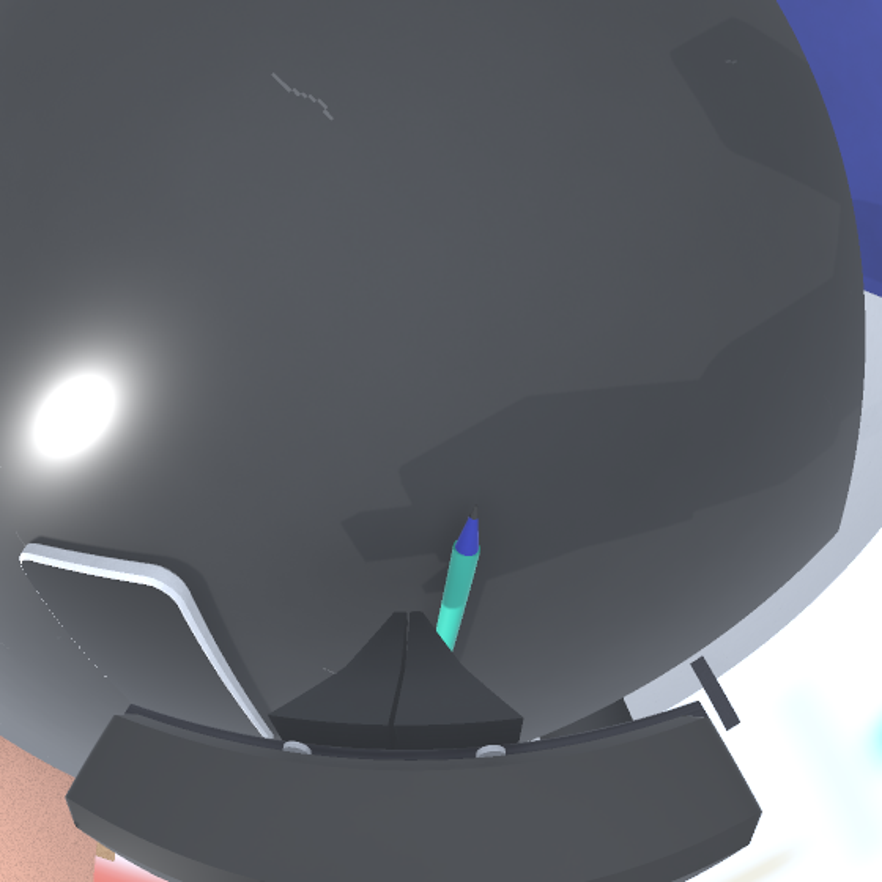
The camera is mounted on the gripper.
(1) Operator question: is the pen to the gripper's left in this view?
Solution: No.
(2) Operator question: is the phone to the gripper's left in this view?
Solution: Yes.
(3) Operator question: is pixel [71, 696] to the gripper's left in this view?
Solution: Yes.
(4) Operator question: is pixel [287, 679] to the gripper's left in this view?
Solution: Yes.
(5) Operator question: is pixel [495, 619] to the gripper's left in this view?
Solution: No.
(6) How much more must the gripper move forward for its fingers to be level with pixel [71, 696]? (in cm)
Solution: About 0.8 centimeters.
